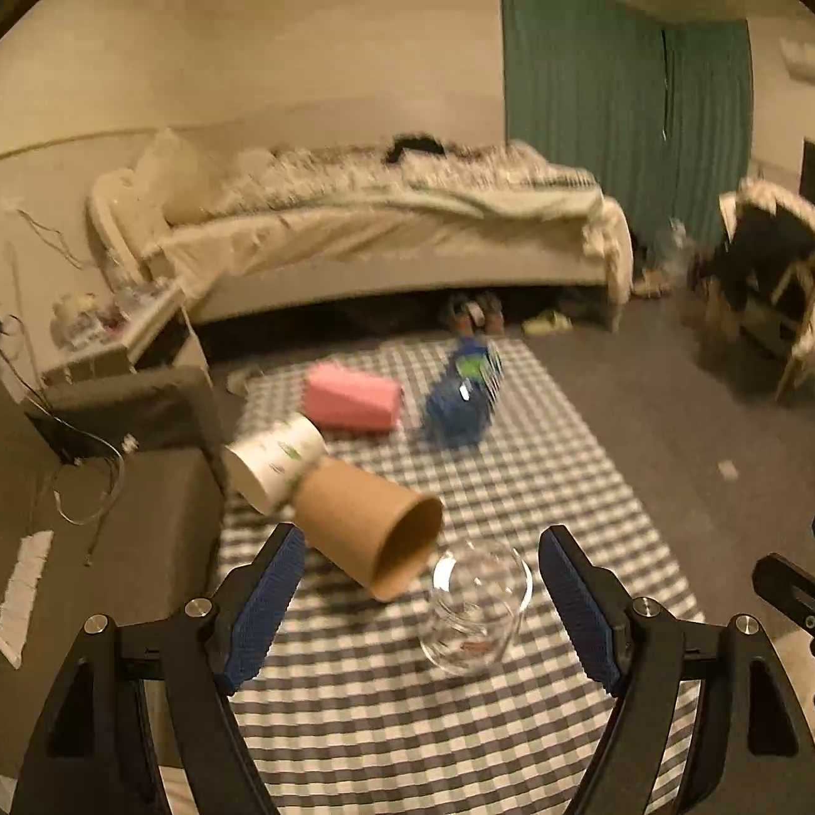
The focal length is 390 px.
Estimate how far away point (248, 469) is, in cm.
30.1
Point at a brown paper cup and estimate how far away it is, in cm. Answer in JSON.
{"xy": [372, 533], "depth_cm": 23.9}
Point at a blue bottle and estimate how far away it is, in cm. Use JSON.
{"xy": [464, 400], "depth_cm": 38.1}
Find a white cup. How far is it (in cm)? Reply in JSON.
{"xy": [276, 461], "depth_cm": 32.0}
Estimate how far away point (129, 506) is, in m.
0.595
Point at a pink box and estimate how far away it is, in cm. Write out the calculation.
Location: (353, 398)
Edge pixels: (304, 389), (400, 413)
Size in the image = √((400 − 304)² + (413 − 389)²) = 99 px
Real size ≈ 10.6 cm
Distance = focal length × real size ÷ size in the image = 390 × 10.6 ÷ 99 = 41.8 cm
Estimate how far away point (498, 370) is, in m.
0.430
